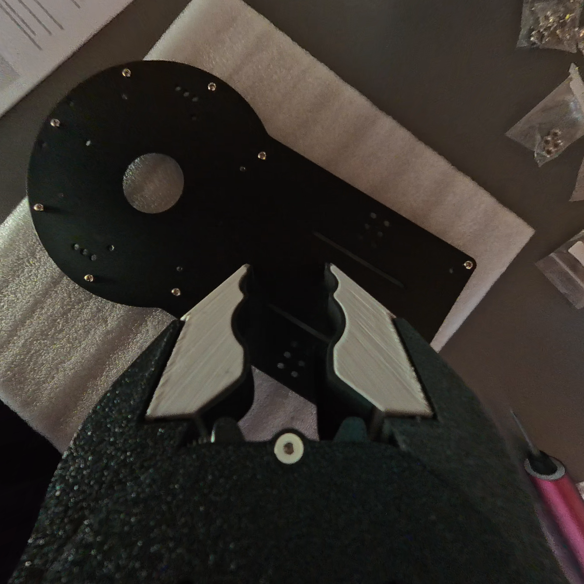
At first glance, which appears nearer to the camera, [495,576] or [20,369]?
[495,576]

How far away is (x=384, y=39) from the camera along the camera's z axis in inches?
6.76

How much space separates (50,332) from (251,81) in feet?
0.71

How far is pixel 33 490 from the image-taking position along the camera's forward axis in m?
0.15

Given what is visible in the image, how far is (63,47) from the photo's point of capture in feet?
0.57

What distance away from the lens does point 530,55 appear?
0.559 feet

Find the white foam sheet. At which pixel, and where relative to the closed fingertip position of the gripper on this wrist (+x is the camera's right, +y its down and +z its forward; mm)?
[363, 126], offset (50, -98, 15)

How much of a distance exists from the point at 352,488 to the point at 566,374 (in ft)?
0.68

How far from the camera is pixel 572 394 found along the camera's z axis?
0.16 m

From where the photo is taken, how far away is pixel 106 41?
0.17 m

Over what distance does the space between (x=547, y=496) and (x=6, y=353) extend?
1.162 ft

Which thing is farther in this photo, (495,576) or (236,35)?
(236,35)

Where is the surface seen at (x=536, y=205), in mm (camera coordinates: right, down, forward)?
(167, -59, 167)

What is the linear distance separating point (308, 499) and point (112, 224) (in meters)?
0.18

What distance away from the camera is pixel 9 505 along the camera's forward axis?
0.457 feet

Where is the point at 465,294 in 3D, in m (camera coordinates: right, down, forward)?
(0.116, 0.002, 0.164)

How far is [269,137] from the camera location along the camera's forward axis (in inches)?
6.24

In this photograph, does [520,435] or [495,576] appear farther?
[520,435]
